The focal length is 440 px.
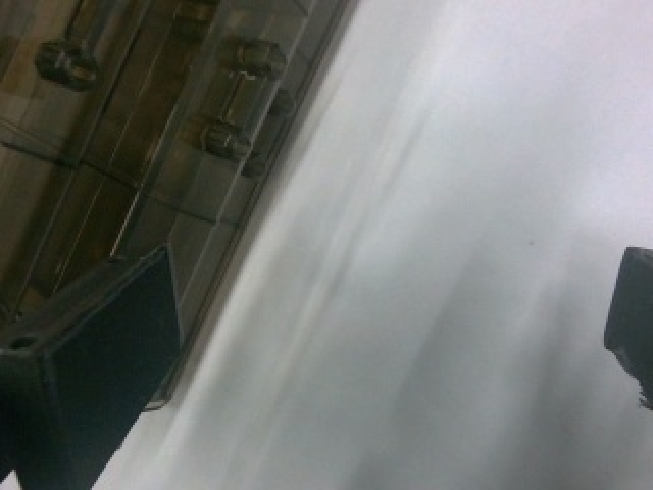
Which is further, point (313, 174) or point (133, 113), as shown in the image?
point (313, 174)

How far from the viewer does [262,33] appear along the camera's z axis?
0.503 feet

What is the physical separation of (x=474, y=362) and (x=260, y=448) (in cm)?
8.6

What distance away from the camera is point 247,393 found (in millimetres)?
171

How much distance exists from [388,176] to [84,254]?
0.328ft

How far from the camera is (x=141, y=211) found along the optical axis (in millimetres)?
144

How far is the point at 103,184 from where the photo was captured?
13.3 cm

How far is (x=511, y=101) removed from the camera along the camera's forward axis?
0.468 feet

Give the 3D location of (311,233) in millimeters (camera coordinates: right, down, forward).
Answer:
(-6, -4, 171)

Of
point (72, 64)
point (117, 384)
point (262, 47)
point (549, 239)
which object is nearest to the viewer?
point (117, 384)

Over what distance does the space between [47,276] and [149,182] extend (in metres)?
0.04

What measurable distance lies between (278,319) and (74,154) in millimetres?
87

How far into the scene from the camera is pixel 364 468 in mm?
144

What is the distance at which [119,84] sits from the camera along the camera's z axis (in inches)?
4.91

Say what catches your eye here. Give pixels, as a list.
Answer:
- dark see-through compartment box (70, 154)

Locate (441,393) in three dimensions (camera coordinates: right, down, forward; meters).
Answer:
(0.036, 0.046, 0.137)

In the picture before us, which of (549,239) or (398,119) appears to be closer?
(549,239)

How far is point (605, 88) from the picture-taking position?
0.424ft
